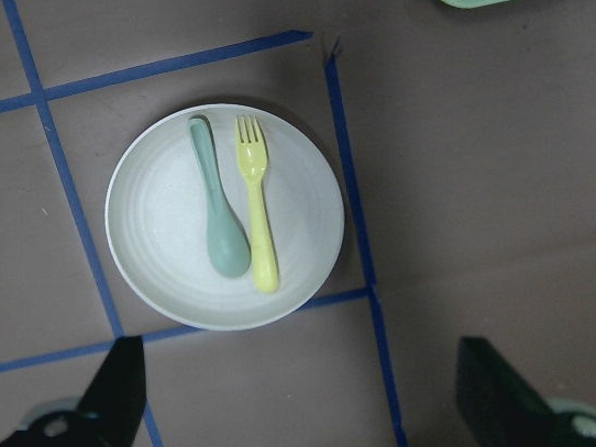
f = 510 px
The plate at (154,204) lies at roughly 46 centimeters from the camera.
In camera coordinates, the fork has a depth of 44 centimeters.
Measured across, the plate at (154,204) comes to 21 centimeters.
